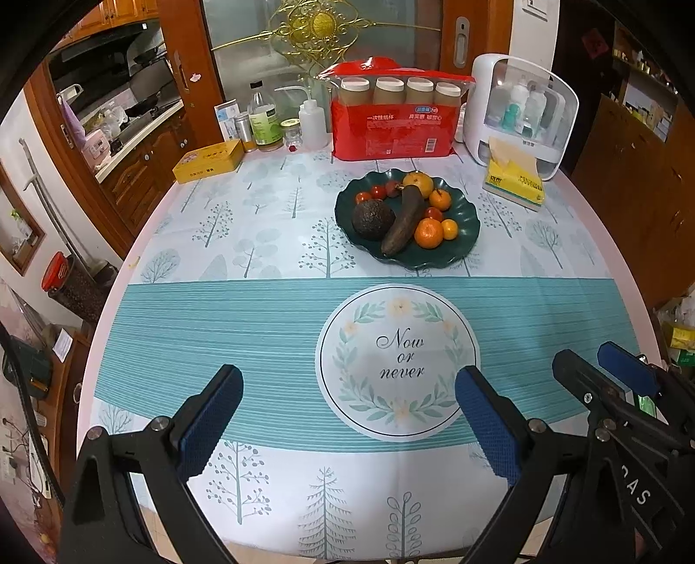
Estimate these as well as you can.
Identify whichever of the surface at (x=211, y=344) and the surface at (x=469, y=82) lies farther from the camera. Tell me briefly.
The surface at (x=469, y=82) sits farther back.
What's the range from the camera to the surface at (x=494, y=301)? Tell me briefly.
Close to 33.8 cm.
Which has the lower depth value, the surface at (x=400, y=316) or the surface at (x=198, y=142)? Tell me briefly.
Closer: the surface at (x=400, y=316)
what depth is the surface at (x=522, y=380) at
Tell me briefly.
Its depth is about 27.4 cm.
What is the distance between the camera and the surface at (x=273, y=459)? Tell me briefly.
Maybe 24.7 cm.
